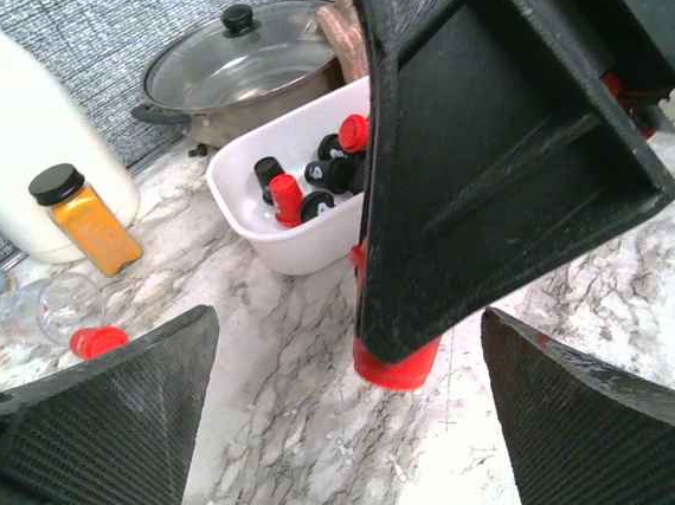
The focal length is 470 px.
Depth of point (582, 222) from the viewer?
around 4.0 in
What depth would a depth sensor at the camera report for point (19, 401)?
around 3.0 in
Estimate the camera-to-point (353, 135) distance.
around 17.4 in
